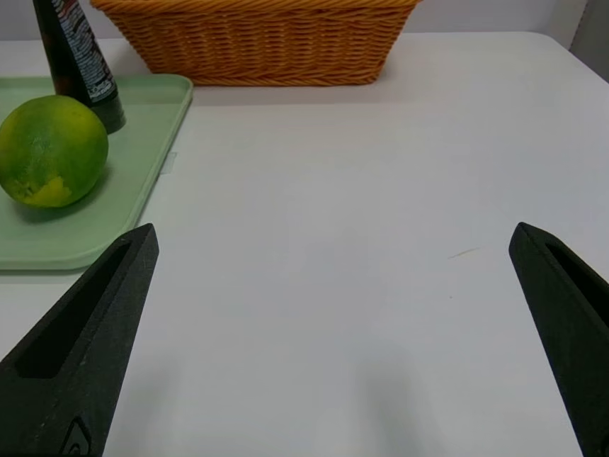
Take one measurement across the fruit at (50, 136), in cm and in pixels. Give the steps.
Real size ≈ 6.8 cm
Edge pixels: (50, 96), (50, 207)
Size in pixels = 207 − 96 = 111 px
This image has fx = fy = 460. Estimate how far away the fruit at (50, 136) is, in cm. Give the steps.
Distance from the camera = focal length × real size / size in pixels = 460 × 6.8 / 111 = 28.2 cm
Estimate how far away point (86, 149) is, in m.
0.282
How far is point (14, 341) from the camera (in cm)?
22.7
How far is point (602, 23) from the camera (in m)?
0.571
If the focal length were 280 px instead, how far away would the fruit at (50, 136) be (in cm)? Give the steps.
Distance from the camera = focal length × real size / size in pixels = 280 × 6.8 / 111 = 17.2 cm
